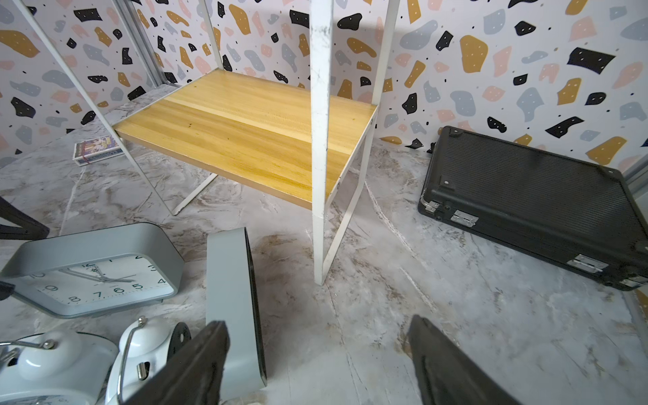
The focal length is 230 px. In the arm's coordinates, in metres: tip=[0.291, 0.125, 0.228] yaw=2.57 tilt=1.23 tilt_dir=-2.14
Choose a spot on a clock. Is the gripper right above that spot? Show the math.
Clock: pixel (95, 272)
Spot straight below the gripper: (319, 394)
Offset right in the image ≈ -0.266 m
Offset up in the image ≈ 0.095 m
Image right, in the arm's axes = (cos(yaw), sin(yaw)) = (cos(2.57), sin(2.57)) = (-0.841, 0.541)
Image up, in the arm's axes = (-sin(yaw), cos(yaw)) = (-0.541, -0.841)
Move = offset right × image right + offset up × image up = -0.266 × (-0.841, 0.541) + 0.095 × (-0.541, -0.841) = (0.172, -0.224) m
New position = tip + move = (0.291, 0.125) + (0.172, -0.224) = (0.463, -0.099) m
Length of the move = √(0.172² + (-0.224)²) = 0.282 m
Lined up (within 0.02 m)? 0.282 ≥ 0.02, so no
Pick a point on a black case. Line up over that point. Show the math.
Black case: pixel (550, 204)
Spot straight below the gripper: (319, 394)
Offset right in the image ≈ 0.350 m
Offset up in the image ≈ 0.211 m
Image right, in the arm's axes = (cos(yaw), sin(yaw)) = (cos(2.57), sin(2.57)) = (-0.841, 0.541)
Image up, in the arm's axes = (-sin(yaw), cos(yaw)) = (-0.541, -0.841)
Move = offset right × image right + offset up × image up = 0.350 × (-0.841, 0.541) + 0.211 × (-0.541, -0.841) = (-0.409, 0.012) m
New position = tip + move = (0.291, 0.125) + (-0.409, 0.012) = (-0.118, 0.137) m
Length of the move = √((-0.409)² + 0.012²) = 0.409 m
Already lined up (within 0.02 m)? 0.409 ≥ 0.02, so no
